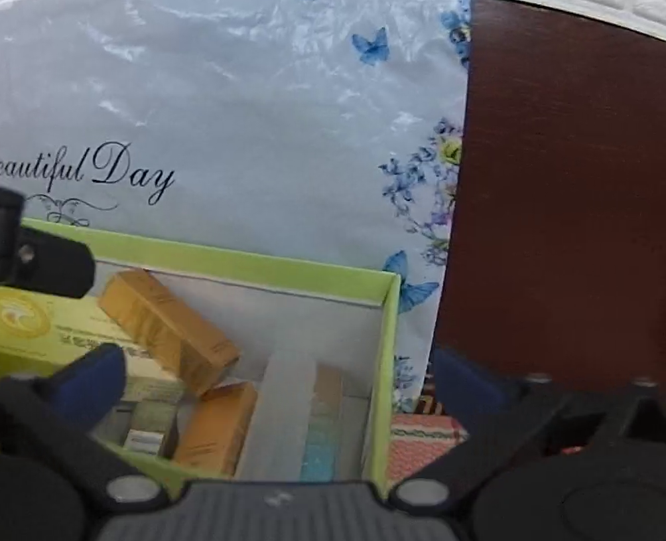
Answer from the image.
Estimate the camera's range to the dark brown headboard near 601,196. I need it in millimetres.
242
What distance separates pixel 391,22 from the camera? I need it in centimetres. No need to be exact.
22
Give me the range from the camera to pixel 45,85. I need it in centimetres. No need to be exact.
25
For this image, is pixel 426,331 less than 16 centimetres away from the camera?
No.
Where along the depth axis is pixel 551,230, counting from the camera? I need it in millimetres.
252
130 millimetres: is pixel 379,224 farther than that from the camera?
Yes.
